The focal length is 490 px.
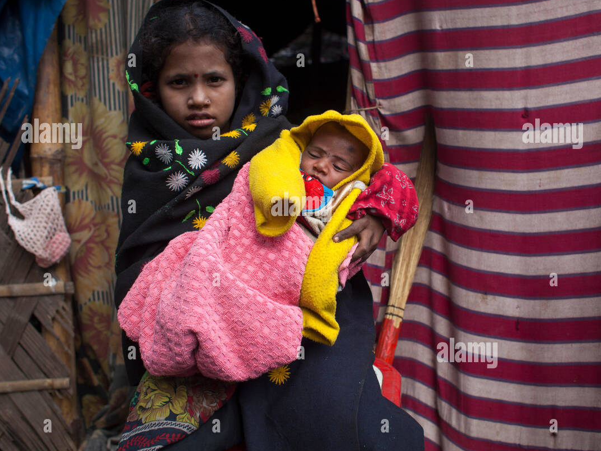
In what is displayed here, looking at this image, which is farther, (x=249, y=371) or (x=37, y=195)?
(x=37, y=195)

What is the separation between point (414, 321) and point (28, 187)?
1.87m

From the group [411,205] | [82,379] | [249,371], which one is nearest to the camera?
[249,371]

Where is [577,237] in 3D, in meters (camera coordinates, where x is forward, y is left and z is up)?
(1.82, -1.04, -0.04)

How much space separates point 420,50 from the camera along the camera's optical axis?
2052 mm

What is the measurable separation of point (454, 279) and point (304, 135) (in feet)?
3.45

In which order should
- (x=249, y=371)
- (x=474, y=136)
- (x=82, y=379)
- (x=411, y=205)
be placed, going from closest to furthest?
(x=249, y=371)
(x=411, y=205)
(x=474, y=136)
(x=82, y=379)

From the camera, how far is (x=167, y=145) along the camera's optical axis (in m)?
1.45

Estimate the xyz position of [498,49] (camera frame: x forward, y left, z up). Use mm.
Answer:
(1862, -755, 670)

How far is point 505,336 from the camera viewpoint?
195 centimetres

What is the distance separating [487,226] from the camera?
1.95m

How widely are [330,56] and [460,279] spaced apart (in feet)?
9.93

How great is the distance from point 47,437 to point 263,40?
3.00 m

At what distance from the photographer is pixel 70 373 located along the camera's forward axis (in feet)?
7.64

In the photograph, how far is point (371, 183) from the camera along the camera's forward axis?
4.58 feet

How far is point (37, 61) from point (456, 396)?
2.41m

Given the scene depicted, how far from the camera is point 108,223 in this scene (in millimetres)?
2491

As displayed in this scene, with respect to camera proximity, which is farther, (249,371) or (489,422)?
(489,422)

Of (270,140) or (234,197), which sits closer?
(234,197)

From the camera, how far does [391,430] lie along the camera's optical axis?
125 cm

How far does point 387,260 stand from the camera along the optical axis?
2.23 metres

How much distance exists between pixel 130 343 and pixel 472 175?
1427 millimetres

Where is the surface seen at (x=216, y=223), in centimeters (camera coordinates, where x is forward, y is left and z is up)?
(124, 21, 0)
